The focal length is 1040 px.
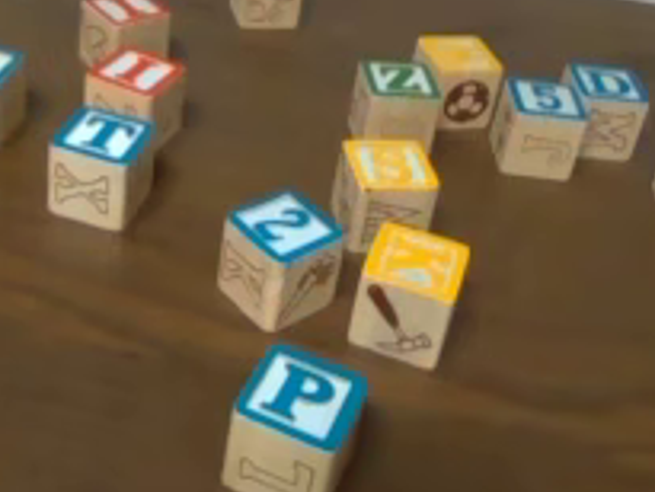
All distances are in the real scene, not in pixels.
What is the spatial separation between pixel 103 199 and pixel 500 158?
173 mm

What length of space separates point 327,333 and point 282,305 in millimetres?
19

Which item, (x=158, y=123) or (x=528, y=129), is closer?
(x=158, y=123)

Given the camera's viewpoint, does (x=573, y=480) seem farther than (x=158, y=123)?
No

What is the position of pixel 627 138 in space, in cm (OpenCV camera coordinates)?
(12.7, -4.7, 45.4)

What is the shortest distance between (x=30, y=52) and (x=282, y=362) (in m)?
0.238

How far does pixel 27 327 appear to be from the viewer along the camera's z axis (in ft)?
1.085

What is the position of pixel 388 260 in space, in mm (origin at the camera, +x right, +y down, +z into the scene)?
(18, 4, 337)

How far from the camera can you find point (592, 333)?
37.5 cm

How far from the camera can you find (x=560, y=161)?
1.446ft

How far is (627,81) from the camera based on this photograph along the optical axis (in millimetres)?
454

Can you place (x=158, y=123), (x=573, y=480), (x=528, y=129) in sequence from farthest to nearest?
(x=528, y=129), (x=158, y=123), (x=573, y=480)

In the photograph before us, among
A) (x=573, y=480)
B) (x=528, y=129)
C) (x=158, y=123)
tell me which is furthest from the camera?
(x=528, y=129)

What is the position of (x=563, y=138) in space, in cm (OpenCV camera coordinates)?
(9.6, -4.5, 43.4)

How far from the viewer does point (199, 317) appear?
34.8 cm

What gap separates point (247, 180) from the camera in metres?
0.411

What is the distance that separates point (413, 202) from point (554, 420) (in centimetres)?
8.5

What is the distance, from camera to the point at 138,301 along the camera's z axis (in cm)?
34.8

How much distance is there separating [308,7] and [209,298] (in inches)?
9.13

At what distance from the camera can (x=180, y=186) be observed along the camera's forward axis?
0.400 meters

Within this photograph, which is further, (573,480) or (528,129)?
(528,129)

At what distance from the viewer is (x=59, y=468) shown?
29.3cm

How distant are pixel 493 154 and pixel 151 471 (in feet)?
0.730
